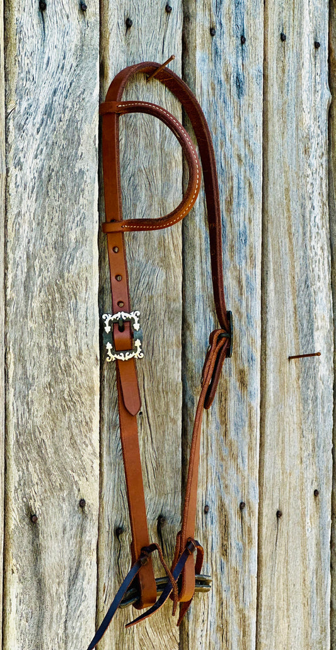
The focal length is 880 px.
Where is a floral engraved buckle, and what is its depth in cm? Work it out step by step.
Pixel: (135, 335)
Endpoints: (120, 311), (125, 360)
Span in the image = √((125 - 120)² + (360 - 311)²) = 49 px
Real span ≈ 5.2 cm
Depth = focal length × real span / span in the image = 880 × 5.2 / 49 = 93.4 cm
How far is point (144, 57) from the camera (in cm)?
95.8
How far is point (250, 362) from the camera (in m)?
1.032
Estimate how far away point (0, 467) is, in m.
0.872
